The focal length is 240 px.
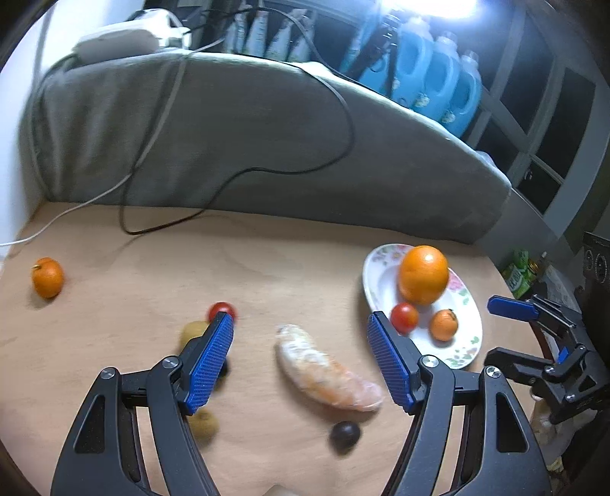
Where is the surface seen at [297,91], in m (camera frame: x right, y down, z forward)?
(-0.004, -0.164, 0.198)

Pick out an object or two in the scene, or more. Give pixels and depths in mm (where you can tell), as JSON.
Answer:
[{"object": "peeled citrus segment", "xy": [327, 370], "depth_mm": 160}, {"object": "white cable", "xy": [83, 205]}, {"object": "dark grape", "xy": [345, 435], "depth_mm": 131}, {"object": "mandarin", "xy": [47, 277]}, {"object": "round wooden table", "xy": [152, 259], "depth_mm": 205}, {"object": "black cable", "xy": [236, 175]}]

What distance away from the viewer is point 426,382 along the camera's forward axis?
2.58 inches

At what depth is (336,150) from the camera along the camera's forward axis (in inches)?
10.06

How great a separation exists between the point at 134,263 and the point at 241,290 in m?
0.116

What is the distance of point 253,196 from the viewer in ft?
0.927

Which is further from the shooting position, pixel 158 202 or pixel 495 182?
pixel 495 182

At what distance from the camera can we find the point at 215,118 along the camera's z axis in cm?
20.4

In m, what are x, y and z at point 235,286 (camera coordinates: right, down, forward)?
(-0.062, 0.031, 0.216)

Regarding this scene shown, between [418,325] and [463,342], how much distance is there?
6.4cm

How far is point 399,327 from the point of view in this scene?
8.44 inches

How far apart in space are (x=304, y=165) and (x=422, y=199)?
0.660 ft

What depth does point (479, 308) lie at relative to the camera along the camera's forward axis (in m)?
0.296

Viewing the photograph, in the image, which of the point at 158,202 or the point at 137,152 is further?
the point at 158,202

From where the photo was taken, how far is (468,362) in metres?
0.179

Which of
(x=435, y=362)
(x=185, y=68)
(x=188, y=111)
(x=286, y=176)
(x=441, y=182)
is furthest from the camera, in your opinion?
(x=441, y=182)

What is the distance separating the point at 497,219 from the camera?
0.372 meters

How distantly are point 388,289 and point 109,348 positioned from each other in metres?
0.293
